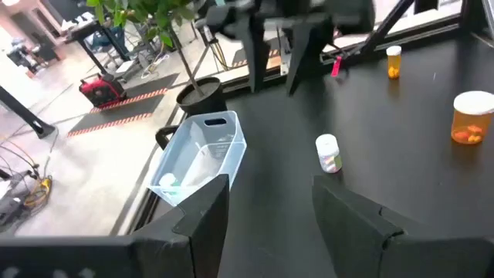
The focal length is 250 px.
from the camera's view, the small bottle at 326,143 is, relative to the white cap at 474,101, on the left.
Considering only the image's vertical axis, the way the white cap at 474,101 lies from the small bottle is up.
